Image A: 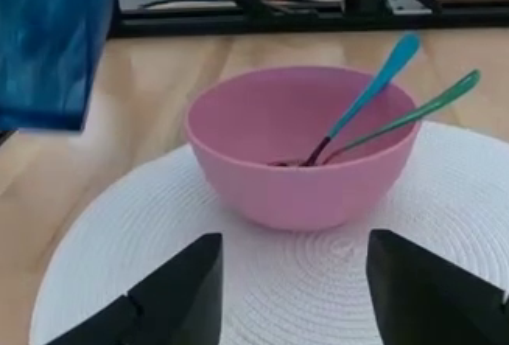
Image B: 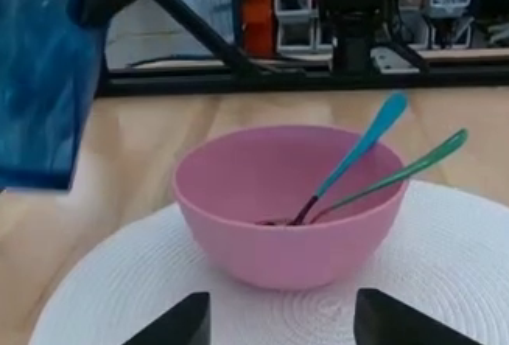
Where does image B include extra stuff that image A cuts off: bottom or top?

top

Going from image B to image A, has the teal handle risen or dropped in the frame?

risen

